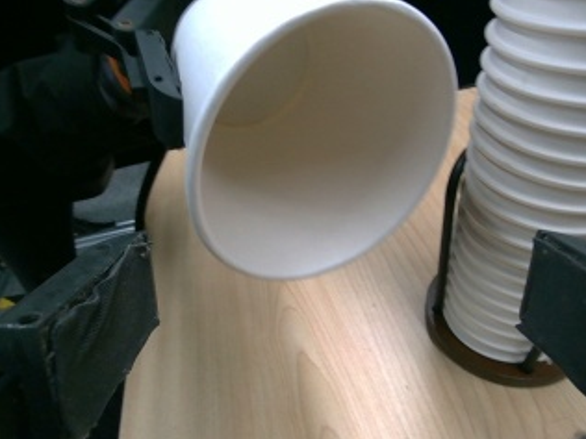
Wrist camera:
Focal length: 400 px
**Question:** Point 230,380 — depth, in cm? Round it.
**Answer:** 28 centimeters

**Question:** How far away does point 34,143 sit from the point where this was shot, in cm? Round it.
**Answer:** 31 centimeters

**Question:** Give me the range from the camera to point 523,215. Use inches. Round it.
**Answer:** 7 inches

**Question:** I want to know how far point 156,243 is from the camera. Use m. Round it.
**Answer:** 0.40 meters

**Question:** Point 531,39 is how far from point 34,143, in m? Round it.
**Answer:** 0.33 meters

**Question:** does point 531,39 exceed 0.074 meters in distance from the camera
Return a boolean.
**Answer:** true

